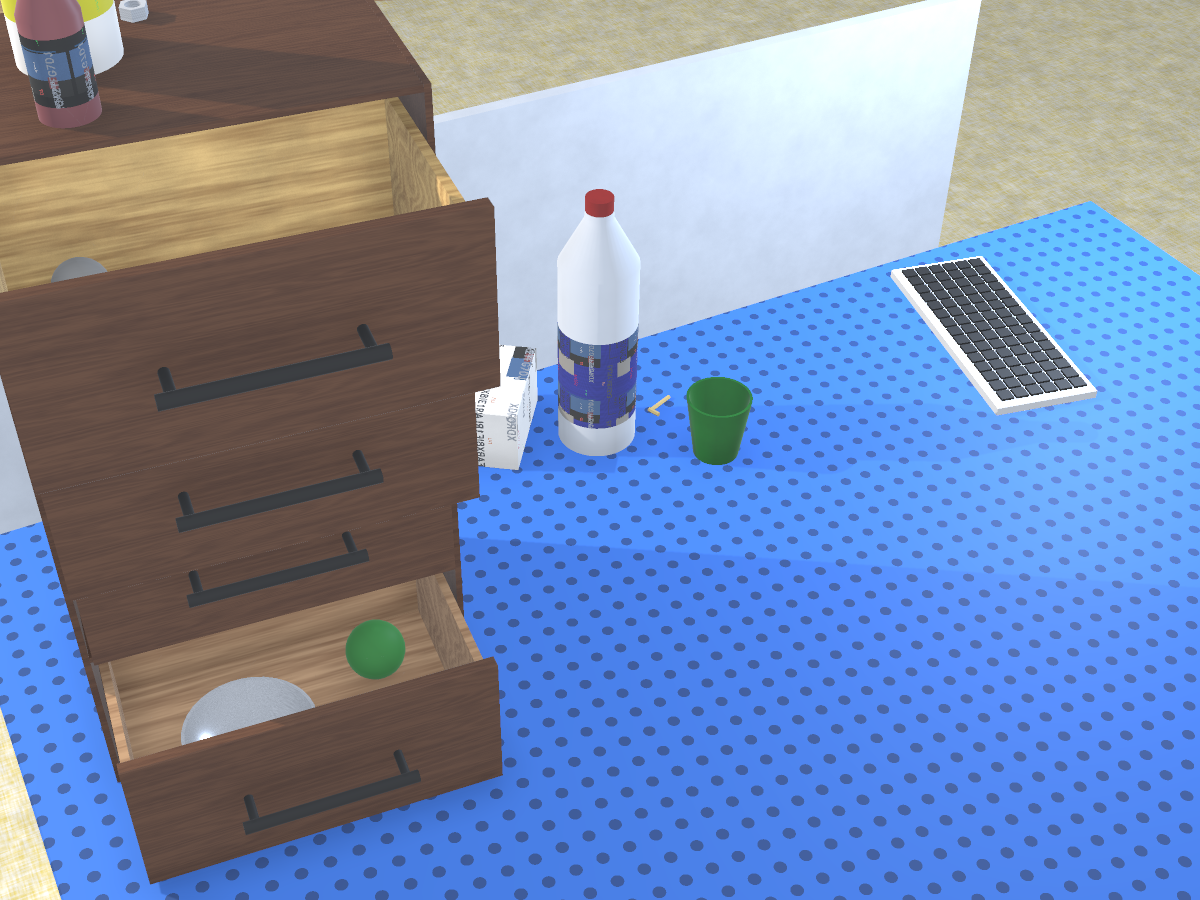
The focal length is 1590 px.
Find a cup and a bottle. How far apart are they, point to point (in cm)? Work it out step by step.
Cup: pixel (718, 418), depth ≈ 173.1 cm
Bottle: pixel (597, 332), depth ≈ 168.7 cm
Gap across the image ≈ 15.9 cm
Depth gap = 173.1 - 168.7 = 4.4 cm
Total distance = √(gap across the image² + depth gap²) = √(15.9² + 4.4²) = 16.5 cm
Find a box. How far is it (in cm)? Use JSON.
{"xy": [507, 409], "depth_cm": 173.7}
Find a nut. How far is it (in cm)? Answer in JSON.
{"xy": [133, 10], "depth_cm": 119.7}
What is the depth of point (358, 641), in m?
1.494
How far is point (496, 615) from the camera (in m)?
1.605
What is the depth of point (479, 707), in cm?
137.1
